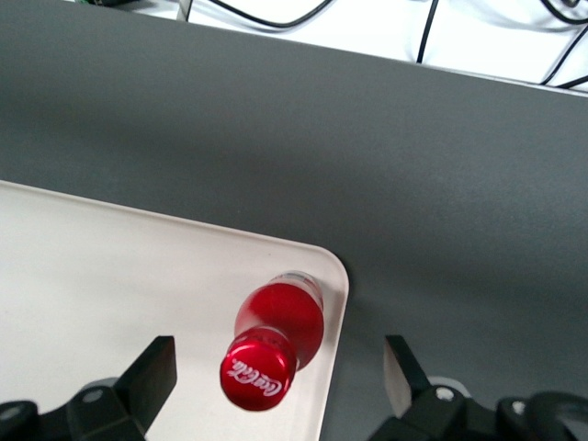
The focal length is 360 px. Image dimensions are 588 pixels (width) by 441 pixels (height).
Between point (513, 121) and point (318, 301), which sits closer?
point (318, 301)

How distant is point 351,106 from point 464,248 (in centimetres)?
16.1

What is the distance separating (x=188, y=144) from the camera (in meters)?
0.322

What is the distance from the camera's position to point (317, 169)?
1.040 feet

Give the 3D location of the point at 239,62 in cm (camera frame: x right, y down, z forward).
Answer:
(-5.4, -14.7, 32.5)

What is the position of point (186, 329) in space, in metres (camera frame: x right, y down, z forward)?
(-0.098, 0.095, 0.310)

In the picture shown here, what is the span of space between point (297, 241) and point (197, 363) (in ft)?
0.451

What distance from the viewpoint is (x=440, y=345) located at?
0.995ft

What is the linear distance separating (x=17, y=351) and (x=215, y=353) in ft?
0.583

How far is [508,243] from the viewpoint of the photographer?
1.010ft

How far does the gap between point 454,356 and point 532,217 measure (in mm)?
140

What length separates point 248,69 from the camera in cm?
32.4

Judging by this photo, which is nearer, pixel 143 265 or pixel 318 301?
pixel 318 301

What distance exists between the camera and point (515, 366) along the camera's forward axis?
30.0 cm

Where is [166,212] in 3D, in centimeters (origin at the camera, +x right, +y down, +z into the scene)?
(-11.8, -0.8, 31.8)

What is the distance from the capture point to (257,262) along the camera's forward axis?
1.025ft

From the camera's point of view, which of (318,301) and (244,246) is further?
(244,246)

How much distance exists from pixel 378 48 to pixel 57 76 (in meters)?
0.302

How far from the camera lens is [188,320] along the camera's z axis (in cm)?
31.1

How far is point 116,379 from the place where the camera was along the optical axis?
113 millimetres

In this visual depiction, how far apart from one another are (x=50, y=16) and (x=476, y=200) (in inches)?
16.96
